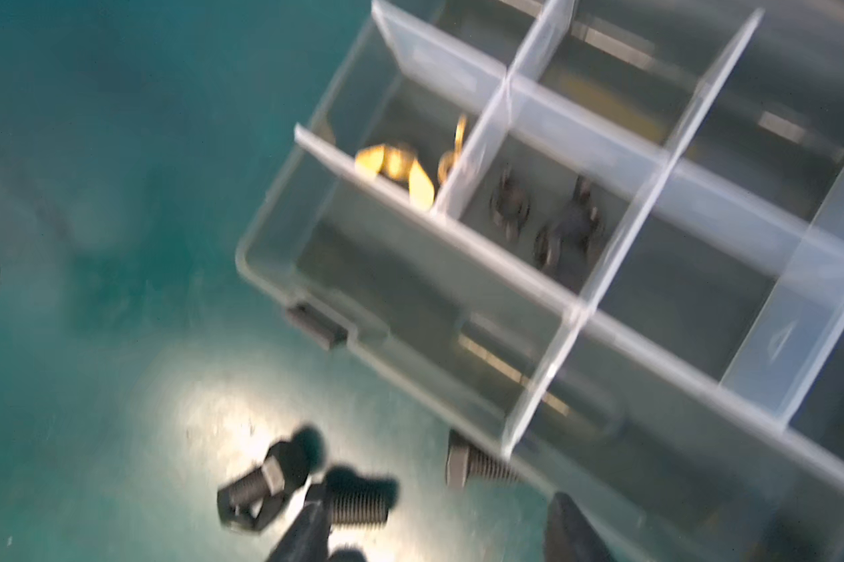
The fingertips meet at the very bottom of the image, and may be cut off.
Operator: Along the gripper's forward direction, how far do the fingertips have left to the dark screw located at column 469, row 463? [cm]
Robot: approx. 9.3 cm
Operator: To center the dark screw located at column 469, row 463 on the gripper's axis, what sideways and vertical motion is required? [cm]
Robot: 2.0 cm to the right and 7.5 cm down
